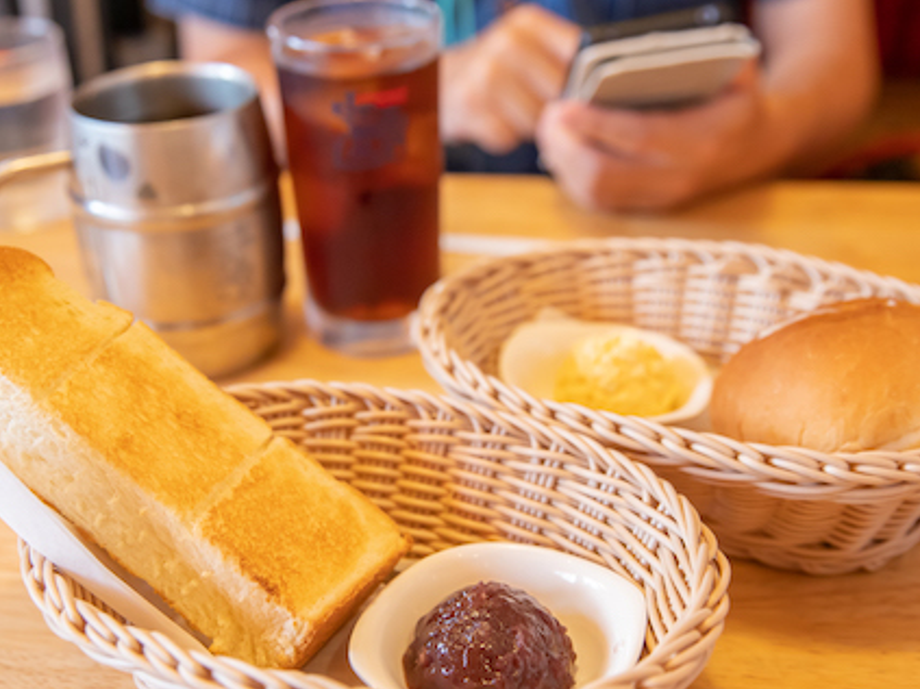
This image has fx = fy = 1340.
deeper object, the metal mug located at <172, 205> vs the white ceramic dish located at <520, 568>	the metal mug
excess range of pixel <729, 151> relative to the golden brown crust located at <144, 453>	0.32 meters
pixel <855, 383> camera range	0.44 meters
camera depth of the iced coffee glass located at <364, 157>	0.54 meters
